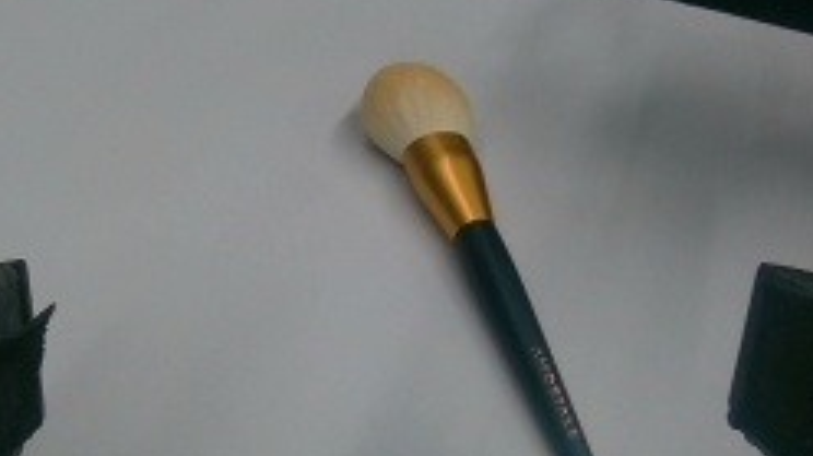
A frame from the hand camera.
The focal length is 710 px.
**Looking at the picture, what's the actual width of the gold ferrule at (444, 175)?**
2.4 cm

